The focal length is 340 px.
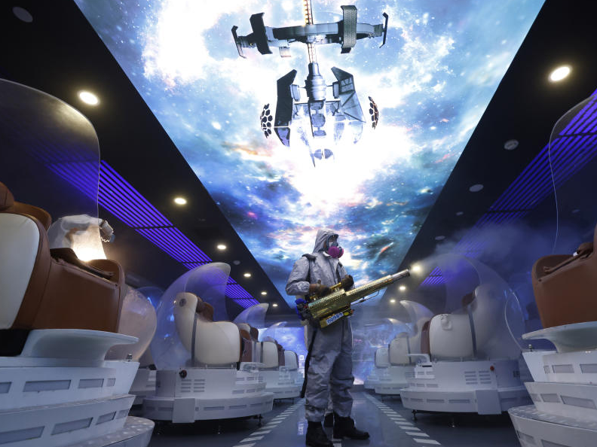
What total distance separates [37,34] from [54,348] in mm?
4067

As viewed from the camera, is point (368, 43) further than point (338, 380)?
Yes

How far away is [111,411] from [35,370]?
474 mm

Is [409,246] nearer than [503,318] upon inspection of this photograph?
No

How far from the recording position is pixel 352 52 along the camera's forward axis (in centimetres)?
508

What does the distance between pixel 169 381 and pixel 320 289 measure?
234 cm

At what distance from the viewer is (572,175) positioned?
6.29 ft

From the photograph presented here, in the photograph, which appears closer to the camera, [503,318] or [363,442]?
[363,442]

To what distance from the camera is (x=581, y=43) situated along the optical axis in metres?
3.94

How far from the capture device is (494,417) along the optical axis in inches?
185

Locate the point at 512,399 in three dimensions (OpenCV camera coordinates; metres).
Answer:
(2.54, 2.08, 3.95)

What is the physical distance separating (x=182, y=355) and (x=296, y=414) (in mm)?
2755

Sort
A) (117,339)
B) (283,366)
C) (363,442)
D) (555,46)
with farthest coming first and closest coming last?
1. (283,366)
2. (555,46)
3. (363,442)
4. (117,339)

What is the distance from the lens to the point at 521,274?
187 inches

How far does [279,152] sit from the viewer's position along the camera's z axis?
7066 millimetres

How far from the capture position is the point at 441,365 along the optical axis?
14.6 feet

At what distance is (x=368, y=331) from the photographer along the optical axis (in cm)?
1201

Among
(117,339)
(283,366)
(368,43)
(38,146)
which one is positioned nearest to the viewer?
(117,339)

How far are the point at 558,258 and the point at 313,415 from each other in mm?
2402

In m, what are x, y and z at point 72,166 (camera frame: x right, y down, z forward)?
(-1.41, -0.36, 2.21)

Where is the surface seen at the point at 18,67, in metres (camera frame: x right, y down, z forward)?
(-3.46, -1.94, 4.38)

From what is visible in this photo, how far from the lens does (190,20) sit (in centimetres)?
452

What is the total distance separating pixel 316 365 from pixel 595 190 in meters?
2.60
